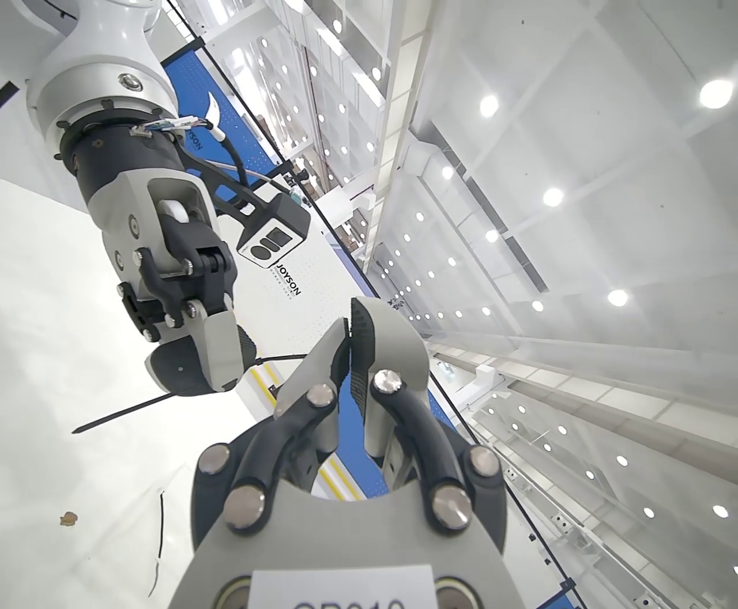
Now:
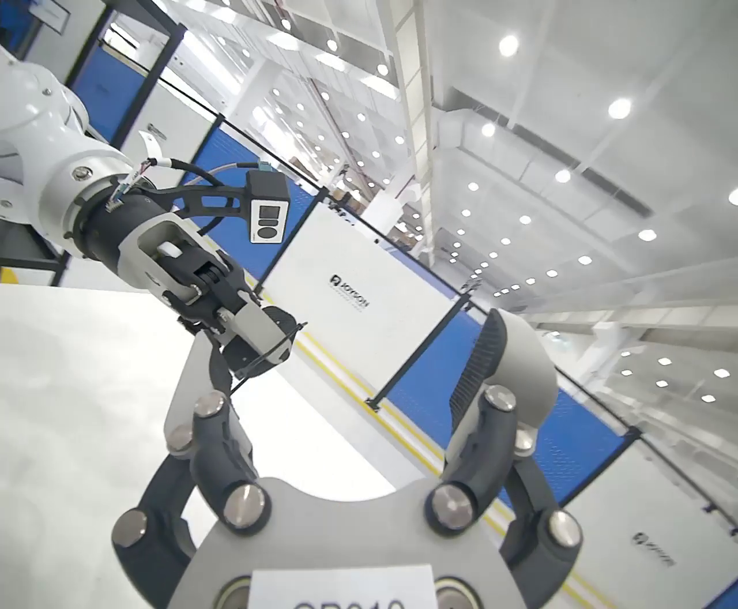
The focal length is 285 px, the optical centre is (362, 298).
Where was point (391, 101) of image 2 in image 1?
[374, 107]
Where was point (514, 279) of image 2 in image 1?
[427, 309]
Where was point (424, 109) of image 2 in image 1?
[401, 129]
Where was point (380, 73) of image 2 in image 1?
[373, 76]
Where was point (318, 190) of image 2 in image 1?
[281, 161]
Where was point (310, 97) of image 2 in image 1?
[298, 65]
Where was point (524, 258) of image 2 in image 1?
[441, 293]
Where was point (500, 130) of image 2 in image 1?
[456, 176]
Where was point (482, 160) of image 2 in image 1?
[434, 195]
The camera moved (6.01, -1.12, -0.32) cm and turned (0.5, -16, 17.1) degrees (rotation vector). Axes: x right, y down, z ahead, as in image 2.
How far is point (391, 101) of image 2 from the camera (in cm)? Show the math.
In image 1: (374, 107)
Lens distortion: small
With the camera's turn undone = (374, 107) rotated by (-0.5, 16, -17.1) degrees = (396, 99)
Shift in x = 396 - 391 = 5 px, too small to triangulate
Estimated depth ≈ 440.6 cm
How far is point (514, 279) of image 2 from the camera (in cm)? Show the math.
In image 1: (427, 309)
Lens distortion: small
With the camera's turn undone = (427, 309) rotated by (-0.5, 16, -17.1) degrees = (519, 278)
Shift in x = 519 - 514 = 5 px, too small to triangulate
Estimated depth ≈ 752.9 cm
